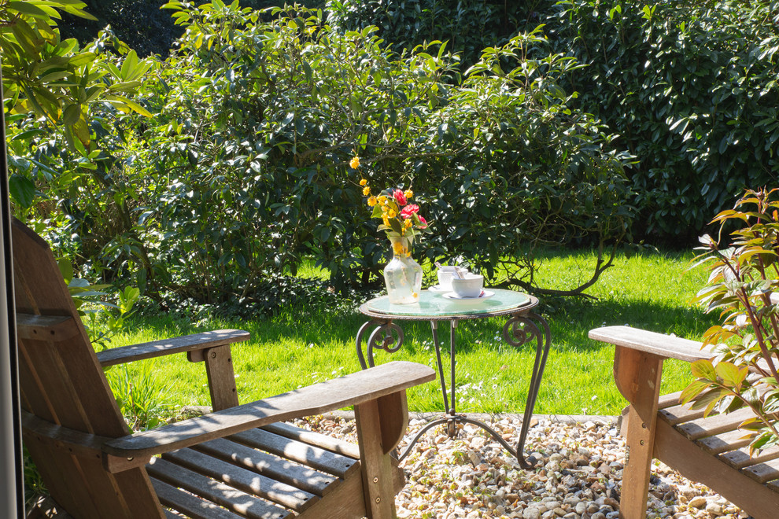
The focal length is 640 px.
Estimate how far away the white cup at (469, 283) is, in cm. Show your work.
Edges: (451, 284), (483, 284)
Actual size: about 12.5 cm
Apparent size = 483 - 451 = 32 px
Distance = focal length * actual size / apparent size = 640 * 12.5 / 32 = 250.0 cm
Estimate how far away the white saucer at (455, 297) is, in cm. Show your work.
Edges: (443, 297), (494, 293)
Actual size: about 21.4 cm
Apparent size = sqrt((494 - 443)^2 + (297 - 293)^2) = 51 px
Distance = focal length * actual size / apparent size = 640 * 21.4 / 51 = 268.5 cm
